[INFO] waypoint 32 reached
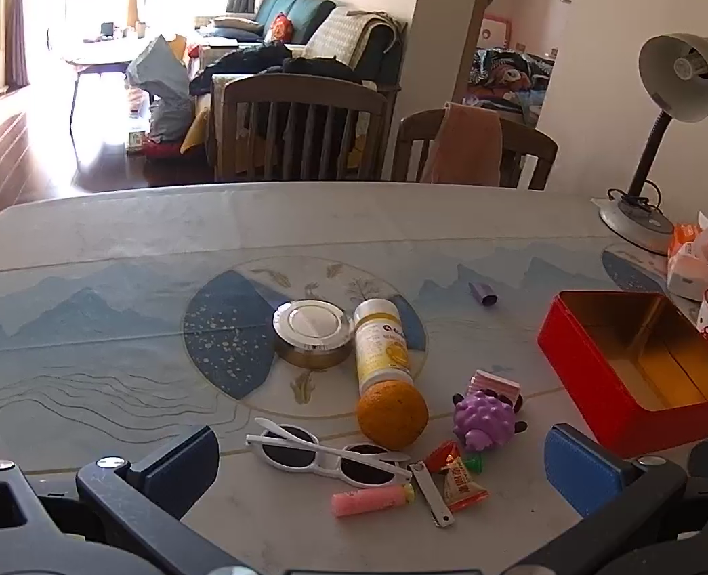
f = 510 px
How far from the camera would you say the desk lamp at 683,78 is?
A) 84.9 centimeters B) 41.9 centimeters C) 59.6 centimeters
C
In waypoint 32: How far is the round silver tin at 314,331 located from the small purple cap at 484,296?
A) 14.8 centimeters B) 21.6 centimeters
B
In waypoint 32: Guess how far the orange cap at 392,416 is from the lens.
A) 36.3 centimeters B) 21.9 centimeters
A
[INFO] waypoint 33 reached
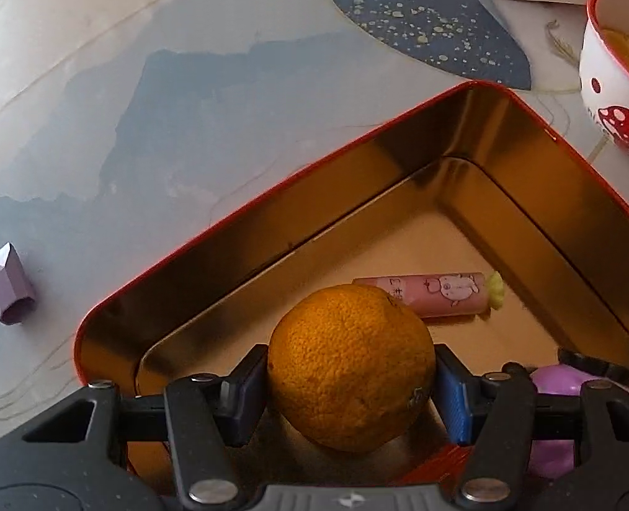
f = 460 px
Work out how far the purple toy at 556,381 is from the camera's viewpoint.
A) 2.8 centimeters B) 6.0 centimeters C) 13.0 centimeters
C
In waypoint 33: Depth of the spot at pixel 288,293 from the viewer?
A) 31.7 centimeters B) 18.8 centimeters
B
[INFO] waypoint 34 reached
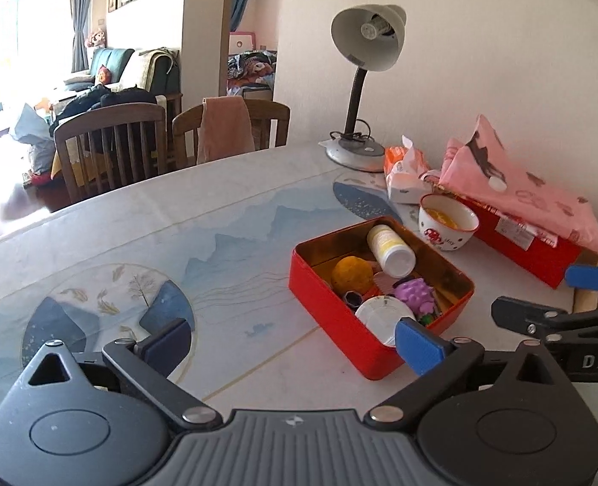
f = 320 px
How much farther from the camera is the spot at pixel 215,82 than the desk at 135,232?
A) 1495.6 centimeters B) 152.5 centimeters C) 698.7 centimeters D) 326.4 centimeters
B
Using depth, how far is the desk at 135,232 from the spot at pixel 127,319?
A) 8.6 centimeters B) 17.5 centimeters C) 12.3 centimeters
B
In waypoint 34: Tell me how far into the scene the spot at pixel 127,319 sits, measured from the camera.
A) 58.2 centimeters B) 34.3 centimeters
B
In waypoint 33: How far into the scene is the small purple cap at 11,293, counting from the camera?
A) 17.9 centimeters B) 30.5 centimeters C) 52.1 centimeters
A
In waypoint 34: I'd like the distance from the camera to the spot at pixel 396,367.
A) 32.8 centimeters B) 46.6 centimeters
A
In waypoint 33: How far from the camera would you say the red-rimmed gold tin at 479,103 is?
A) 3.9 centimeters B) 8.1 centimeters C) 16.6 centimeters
C
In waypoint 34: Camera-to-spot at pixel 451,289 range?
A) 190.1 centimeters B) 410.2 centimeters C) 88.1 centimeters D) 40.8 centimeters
D
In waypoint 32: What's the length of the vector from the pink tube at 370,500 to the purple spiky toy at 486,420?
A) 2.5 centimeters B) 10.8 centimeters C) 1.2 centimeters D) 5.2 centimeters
B
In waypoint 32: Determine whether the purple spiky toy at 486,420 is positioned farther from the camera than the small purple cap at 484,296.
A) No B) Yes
A
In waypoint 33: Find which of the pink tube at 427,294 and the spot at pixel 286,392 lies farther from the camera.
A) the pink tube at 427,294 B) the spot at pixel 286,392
A
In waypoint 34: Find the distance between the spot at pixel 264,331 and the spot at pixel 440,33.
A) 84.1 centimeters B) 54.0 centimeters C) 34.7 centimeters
A
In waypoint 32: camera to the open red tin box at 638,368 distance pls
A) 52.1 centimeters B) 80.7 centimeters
A
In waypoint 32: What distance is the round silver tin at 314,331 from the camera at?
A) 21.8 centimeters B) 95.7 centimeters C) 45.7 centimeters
C
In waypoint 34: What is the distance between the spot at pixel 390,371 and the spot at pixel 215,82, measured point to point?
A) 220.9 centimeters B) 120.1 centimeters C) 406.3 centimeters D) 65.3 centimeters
A
